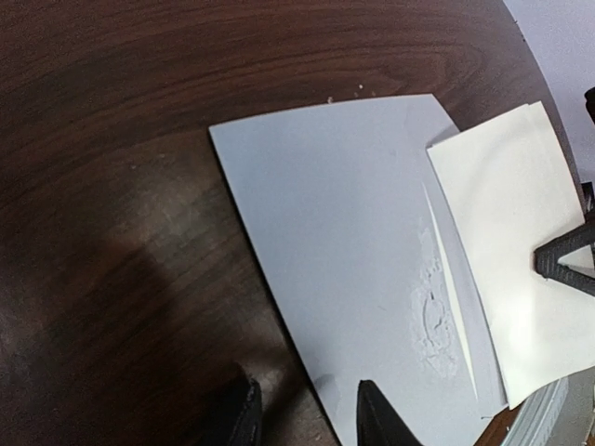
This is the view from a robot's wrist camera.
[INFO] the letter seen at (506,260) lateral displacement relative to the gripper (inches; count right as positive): 4.6
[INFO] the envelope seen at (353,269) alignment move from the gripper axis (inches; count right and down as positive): (0.7, -1.0)
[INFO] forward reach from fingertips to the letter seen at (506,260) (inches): 3.0
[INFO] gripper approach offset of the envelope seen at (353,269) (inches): 1.5
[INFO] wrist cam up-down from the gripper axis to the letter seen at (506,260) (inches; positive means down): -0.2
